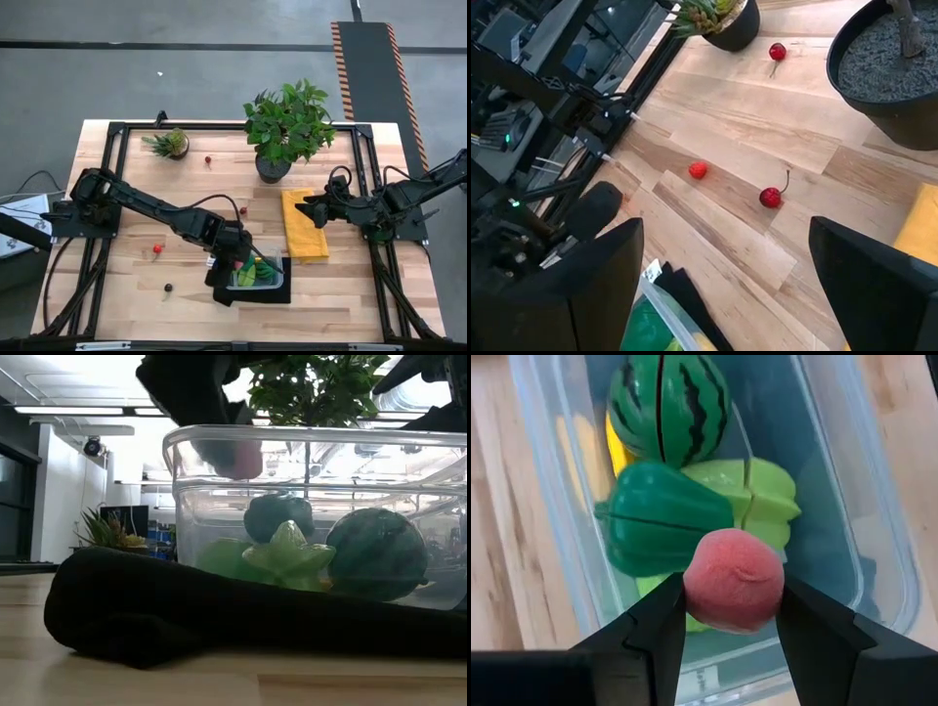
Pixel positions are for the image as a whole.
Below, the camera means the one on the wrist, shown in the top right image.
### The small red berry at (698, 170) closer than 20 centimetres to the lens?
no

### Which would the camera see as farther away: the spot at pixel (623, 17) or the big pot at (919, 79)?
the spot at pixel (623, 17)

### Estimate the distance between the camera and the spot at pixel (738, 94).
48.1 centimetres

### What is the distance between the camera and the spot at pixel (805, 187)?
33.5 centimetres

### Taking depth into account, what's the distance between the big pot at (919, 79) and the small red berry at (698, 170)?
27.5 centimetres

